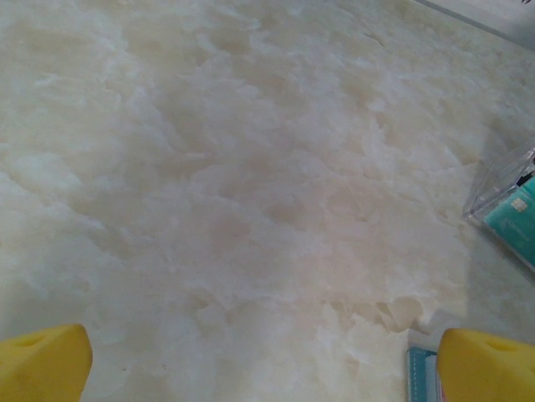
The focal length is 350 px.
Is the teal card near (521, 220) beyond where the jaws end up after a 5.1 inches advance along their pointing direction? Write 1 for yes and 0 for no.
Answer: 1
Tell me which way, left or right, the TCP should go for the teal card near (521, 220).
Answer: right
